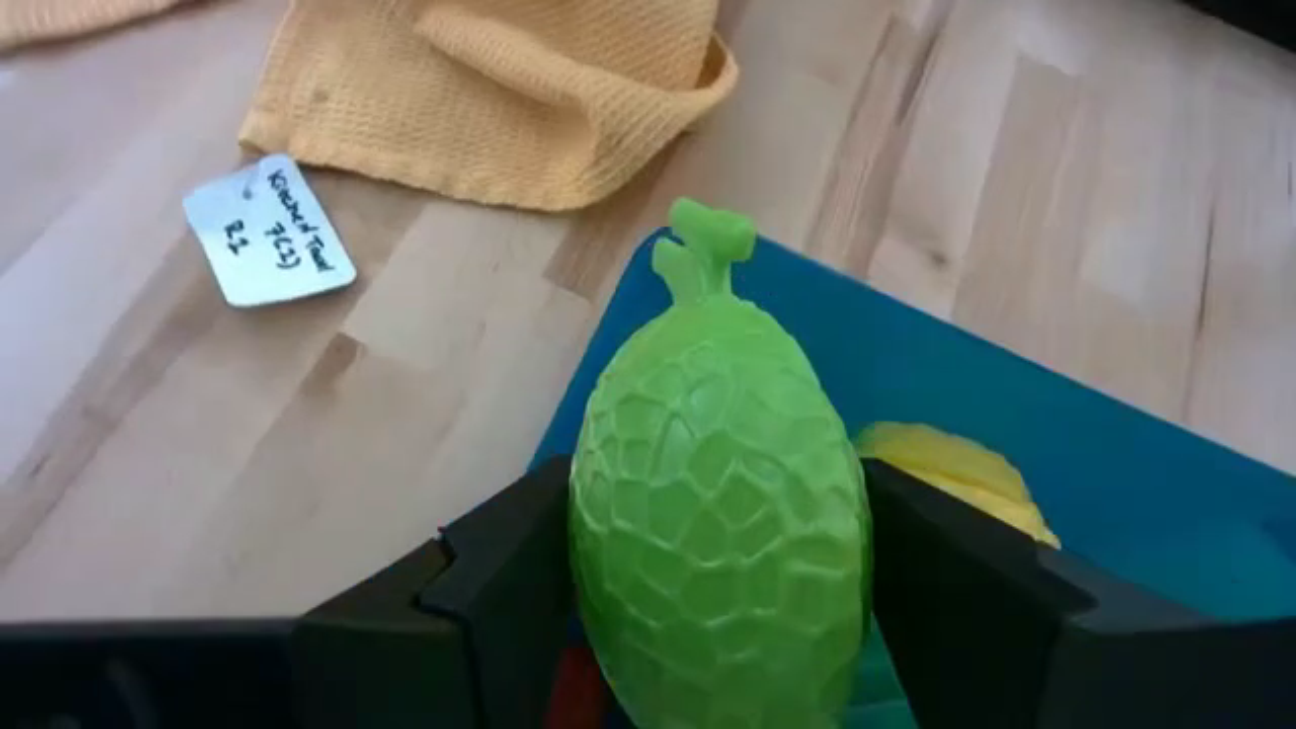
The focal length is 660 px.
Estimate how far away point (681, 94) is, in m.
0.22
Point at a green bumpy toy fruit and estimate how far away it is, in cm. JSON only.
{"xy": [719, 529], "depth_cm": 8.0}
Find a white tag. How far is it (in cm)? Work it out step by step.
Position in the image: (266, 231)
Endpoints: (211, 266), (324, 212)
Size in pixels = sqrt((324 - 211)^2 + (266 - 212)^2) = 125 px
True size ≈ 3.7 cm
Distance = focal length * true size / size in pixels = 660 * 3.7 / 125 = 19.5 cm
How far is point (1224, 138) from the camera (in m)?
0.31
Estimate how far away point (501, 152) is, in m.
0.23
